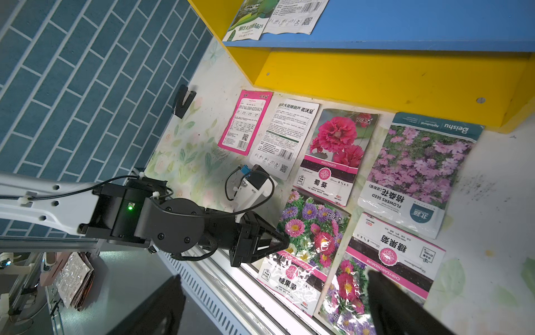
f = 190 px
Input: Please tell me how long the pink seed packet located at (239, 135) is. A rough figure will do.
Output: close to 171 mm
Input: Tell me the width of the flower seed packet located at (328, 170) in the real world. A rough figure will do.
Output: roughly 103 mm
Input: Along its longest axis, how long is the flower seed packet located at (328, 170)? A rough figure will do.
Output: It measures roughly 172 mm.
